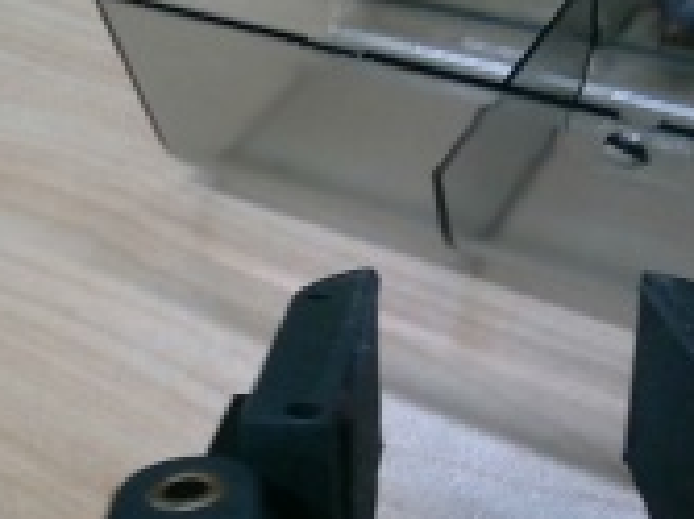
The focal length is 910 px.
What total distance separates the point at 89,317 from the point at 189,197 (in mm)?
32

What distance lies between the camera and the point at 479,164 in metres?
0.139

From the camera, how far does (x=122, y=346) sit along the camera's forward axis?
0.523 feet

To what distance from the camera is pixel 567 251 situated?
0.154 metres

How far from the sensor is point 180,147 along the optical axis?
0.182 meters

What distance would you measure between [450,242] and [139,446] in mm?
60

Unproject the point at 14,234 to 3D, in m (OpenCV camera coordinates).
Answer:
(-0.065, -0.005, 0.186)

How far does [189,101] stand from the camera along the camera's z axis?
0.540 feet

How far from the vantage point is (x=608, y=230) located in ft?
0.506

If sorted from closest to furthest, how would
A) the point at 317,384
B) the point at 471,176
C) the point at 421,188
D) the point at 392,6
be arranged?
the point at 317,384, the point at 471,176, the point at 421,188, the point at 392,6

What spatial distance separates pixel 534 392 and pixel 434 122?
0.145 feet

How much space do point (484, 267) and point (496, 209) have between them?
10 mm

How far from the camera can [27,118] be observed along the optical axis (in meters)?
0.213

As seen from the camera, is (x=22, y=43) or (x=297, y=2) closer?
(x=297, y=2)

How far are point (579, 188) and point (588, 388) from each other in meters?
0.042

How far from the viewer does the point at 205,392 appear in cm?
14.9

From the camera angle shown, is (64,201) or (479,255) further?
(64,201)

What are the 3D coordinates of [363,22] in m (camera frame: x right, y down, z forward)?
(0.005, -0.055, 0.215)

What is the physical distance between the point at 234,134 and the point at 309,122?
0.072 ft

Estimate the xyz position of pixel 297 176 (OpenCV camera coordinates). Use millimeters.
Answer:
(-9, -16, 180)

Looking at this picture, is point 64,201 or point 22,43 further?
point 22,43

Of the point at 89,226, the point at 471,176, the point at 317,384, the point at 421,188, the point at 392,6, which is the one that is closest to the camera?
the point at 317,384

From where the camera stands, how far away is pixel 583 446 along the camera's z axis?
129 mm
